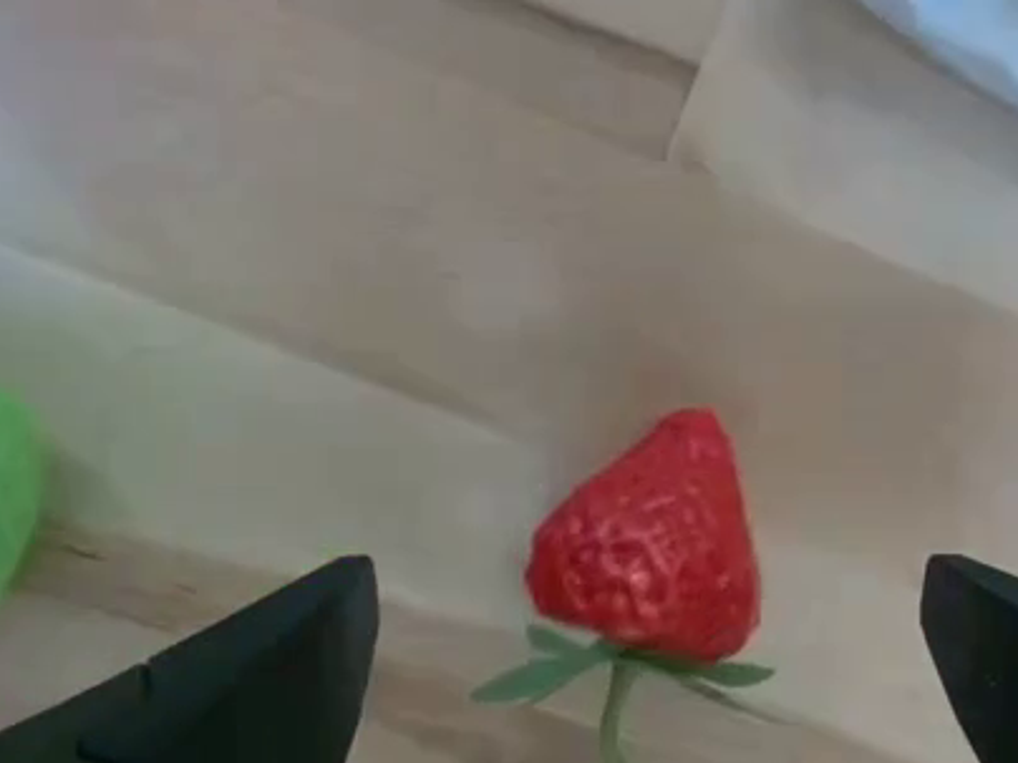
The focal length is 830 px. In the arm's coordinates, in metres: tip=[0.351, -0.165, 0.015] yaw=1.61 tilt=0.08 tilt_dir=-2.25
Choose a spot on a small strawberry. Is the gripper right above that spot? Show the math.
Small strawberry: at (648, 540)
Spot straight below the gripper: (674, 591)
Gap right in the image ~ -0.004 m
Gap up in the image ~ 0.010 m
Image right, in the arm's axes = (cos(yaw), sin(yaw)) = (cos(1.61), sin(1.61)) = (-0.039, 0.999)
Image up, in the arm's axes = (-sin(yaw), cos(yaw)) = (-0.999, -0.039)
Move = gap right * image right + gap up * image up = -0.004 * (-0.039, 0.999) + 0.010 * (-0.999, -0.039) = (-0.010, -0.004) m
Goal = tip + move = (0.351, -0.165) + (-0.010, -0.004) = (0.341, -0.169) m
Length of the move = sqrt((-0.010)**2 + (-0.004)**2) = 0.011 m
Lined up (within 0.02 m)? 0.011 < 0.02, so yes
